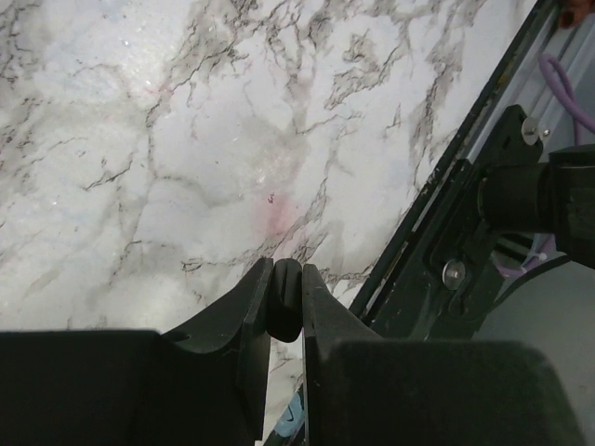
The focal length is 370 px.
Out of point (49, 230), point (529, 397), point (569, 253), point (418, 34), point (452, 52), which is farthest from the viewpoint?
point (452, 52)

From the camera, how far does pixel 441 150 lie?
1.084 ft

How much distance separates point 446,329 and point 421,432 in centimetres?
34.5

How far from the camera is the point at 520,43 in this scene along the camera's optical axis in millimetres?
378

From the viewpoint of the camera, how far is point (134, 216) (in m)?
0.212

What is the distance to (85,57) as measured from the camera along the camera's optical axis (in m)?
0.194

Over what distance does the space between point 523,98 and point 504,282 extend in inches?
7.84

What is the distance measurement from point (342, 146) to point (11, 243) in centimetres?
21.5

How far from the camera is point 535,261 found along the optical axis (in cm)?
39.7

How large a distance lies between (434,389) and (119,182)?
0.211 meters

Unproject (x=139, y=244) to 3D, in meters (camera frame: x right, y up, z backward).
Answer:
(-0.094, -0.010, -0.214)

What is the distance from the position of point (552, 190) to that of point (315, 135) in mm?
190

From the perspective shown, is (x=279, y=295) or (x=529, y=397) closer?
(x=529, y=397)

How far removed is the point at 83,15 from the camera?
0.193 meters

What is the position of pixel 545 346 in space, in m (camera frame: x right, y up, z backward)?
(0.284, -0.138, -0.417)

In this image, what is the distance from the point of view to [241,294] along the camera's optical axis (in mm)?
108

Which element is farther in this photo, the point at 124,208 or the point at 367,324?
the point at 367,324

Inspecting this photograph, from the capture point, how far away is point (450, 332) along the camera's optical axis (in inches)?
13.68

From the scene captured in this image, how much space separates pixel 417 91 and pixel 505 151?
12.5 cm

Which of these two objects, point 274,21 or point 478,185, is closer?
point 274,21

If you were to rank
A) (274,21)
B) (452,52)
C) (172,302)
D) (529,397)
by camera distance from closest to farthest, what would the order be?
(529,397), (172,302), (274,21), (452,52)

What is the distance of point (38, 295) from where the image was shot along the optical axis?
19.1 centimetres

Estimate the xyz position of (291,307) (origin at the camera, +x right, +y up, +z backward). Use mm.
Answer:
(-3, -26, -121)
